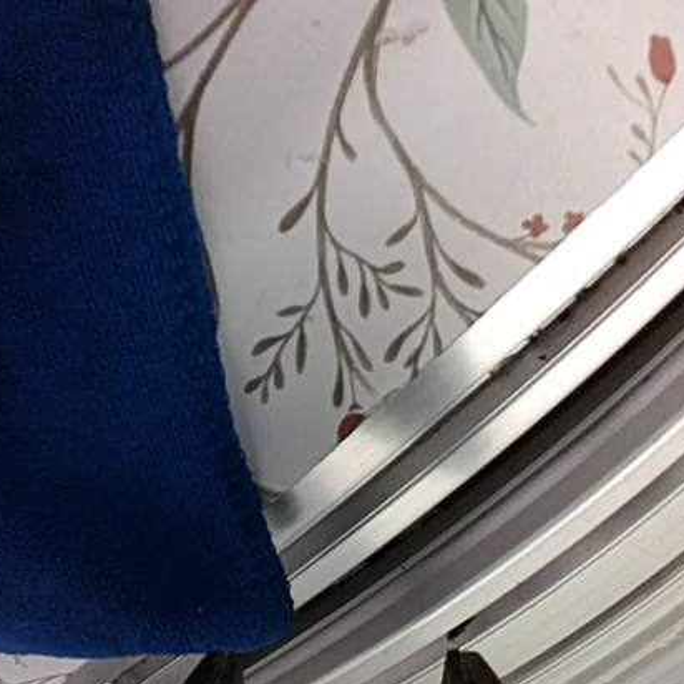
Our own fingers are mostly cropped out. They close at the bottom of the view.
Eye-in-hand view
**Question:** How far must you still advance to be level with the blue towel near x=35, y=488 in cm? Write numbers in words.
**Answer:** two centimetres

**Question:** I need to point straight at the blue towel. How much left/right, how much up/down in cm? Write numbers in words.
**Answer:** left six centimetres; up three centimetres

